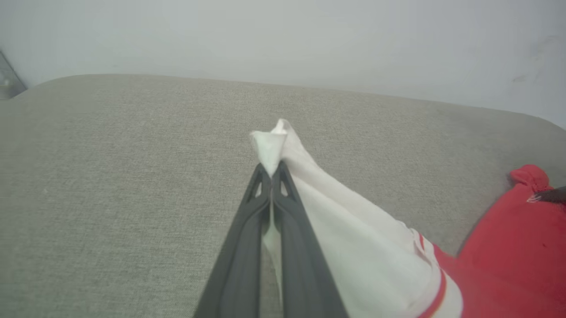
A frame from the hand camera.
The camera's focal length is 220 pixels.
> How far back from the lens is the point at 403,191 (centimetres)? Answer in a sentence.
Looking through the camera, the point at 403,191 is about 23.1 cm away.
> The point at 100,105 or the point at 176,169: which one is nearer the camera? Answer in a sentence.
For the point at 100,105 versus the point at 176,169, closer to the camera is the point at 176,169.
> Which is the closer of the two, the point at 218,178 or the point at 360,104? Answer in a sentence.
Depth-wise, of the point at 218,178 and the point at 360,104, the nearer is the point at 218,178.
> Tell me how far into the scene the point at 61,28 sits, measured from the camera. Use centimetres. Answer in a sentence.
Measured from the camera, the point at 61,28 is 48.2 cm away.
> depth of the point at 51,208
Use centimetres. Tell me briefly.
The depth of the point at 51,208 is 17.8 cm.
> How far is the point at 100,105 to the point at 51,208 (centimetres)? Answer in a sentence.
Measured in 3D, the distance from the point at 100,105 to the point at 51,208 is 17.3 cm.
